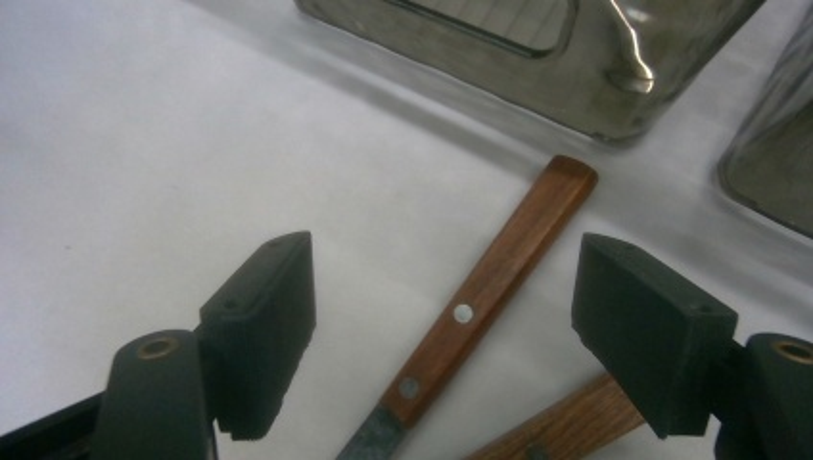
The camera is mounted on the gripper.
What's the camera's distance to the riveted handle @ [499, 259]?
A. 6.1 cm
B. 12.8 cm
B

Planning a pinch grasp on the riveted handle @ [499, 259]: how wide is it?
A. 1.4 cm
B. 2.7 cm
A

